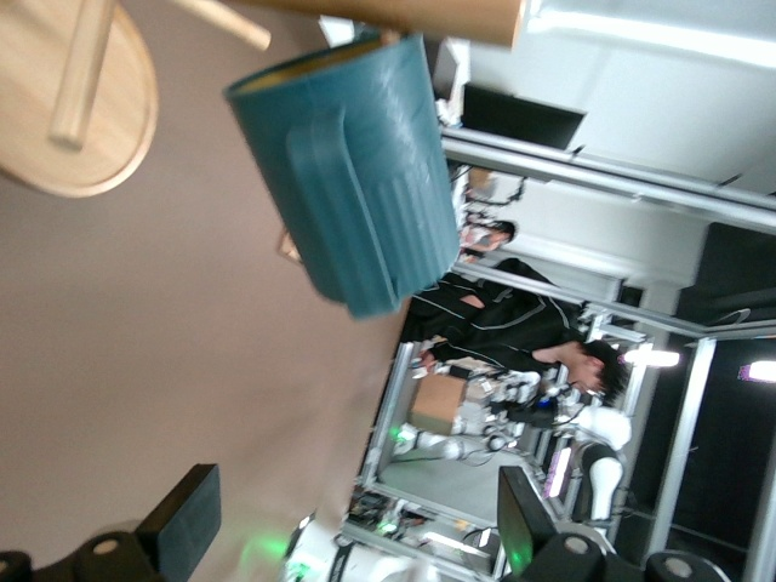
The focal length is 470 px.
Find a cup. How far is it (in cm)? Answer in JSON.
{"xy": [337, 121], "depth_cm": 15.1}
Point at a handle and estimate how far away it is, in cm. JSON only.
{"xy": [337, 245], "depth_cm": 17.4}
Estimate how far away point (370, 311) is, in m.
0.19
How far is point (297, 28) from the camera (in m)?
0.57
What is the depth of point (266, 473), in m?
0.90
